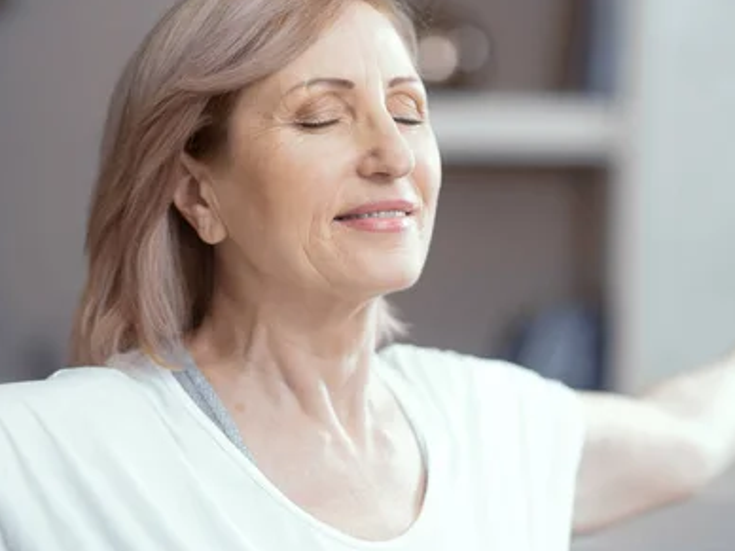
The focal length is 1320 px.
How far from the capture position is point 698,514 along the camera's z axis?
2.39 metres

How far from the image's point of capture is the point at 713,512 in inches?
93.8

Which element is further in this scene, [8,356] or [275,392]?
[8,356]

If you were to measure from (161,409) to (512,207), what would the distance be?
1708mm

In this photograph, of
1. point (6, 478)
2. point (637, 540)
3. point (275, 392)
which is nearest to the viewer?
point (6, 478)

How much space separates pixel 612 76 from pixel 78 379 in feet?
5.34

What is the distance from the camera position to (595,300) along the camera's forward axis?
2.65 m

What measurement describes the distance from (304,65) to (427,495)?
1.18 feet

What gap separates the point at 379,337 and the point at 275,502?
326 millimetres

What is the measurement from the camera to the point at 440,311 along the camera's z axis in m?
2.66

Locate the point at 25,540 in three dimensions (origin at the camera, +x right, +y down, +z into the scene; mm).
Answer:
(-238, 184, 916)

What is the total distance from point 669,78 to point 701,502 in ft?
2.51

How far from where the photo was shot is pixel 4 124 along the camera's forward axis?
2592mm

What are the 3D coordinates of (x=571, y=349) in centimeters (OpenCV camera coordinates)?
(38, 14, 245)

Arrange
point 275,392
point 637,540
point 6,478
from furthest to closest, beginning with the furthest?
1. point 637,540
2. point 275,392
3. point 6,478

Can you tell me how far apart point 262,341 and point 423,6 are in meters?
0.34

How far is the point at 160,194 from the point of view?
1061 mm

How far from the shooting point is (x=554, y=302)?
8.73ft

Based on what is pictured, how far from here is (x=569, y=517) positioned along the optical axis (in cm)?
118

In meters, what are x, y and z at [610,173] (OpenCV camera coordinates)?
(0.45, -0.19, 2.45)

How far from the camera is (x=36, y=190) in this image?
2595 millimetres

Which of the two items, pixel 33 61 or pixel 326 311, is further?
pixel 33 61

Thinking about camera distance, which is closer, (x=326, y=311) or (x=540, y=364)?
(x=326, y=311)
